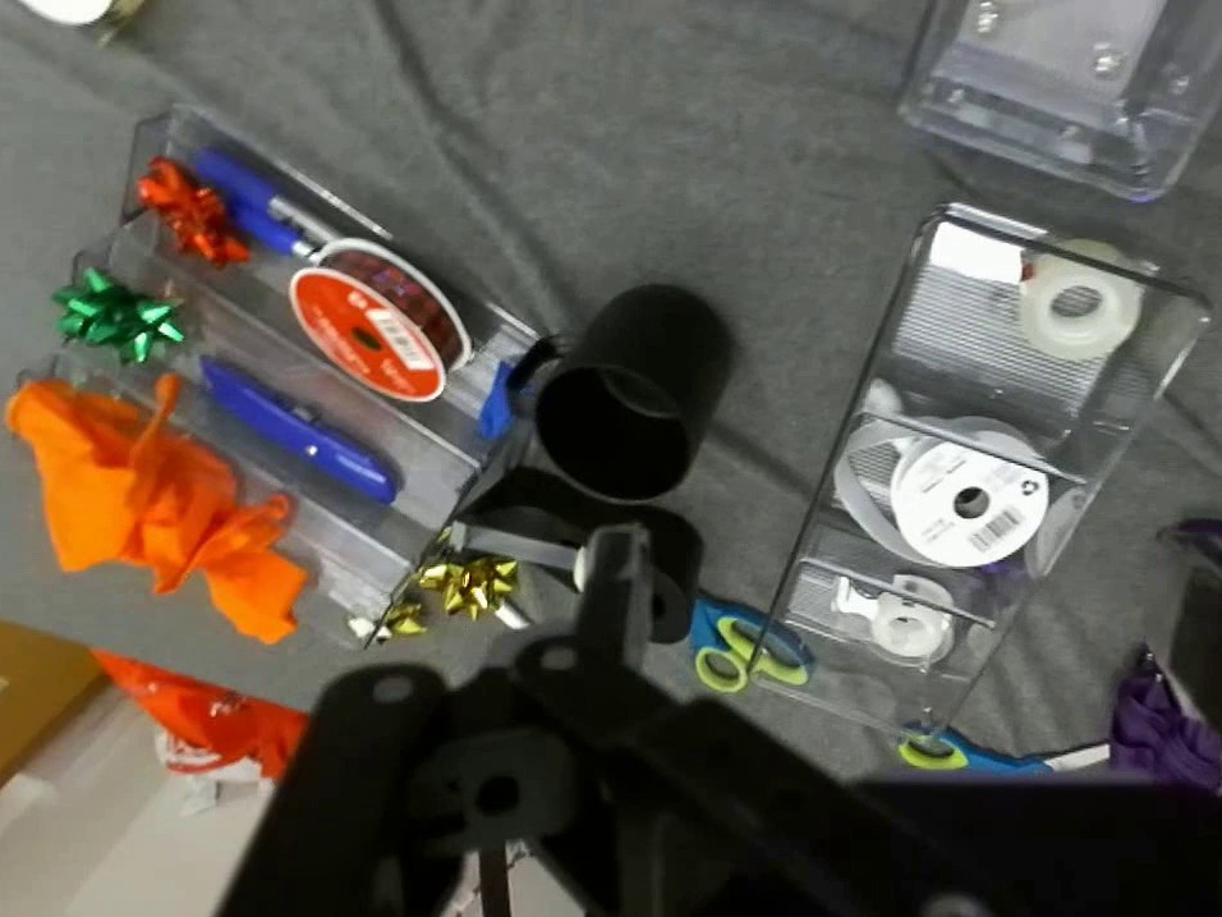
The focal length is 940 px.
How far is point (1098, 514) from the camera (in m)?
0.517
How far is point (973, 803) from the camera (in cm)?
9.4
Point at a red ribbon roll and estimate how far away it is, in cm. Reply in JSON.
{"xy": [370, 335], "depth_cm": 52.4}
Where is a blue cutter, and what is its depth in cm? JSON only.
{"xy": [299, 429], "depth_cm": 58.4}
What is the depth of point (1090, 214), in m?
0.430
